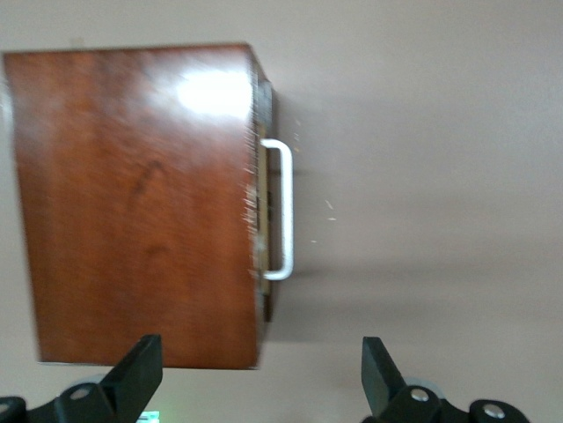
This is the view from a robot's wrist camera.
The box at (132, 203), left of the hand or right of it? left
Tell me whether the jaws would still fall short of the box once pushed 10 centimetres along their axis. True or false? true
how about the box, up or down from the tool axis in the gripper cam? up
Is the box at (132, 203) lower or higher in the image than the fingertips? higher
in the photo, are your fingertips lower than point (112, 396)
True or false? false
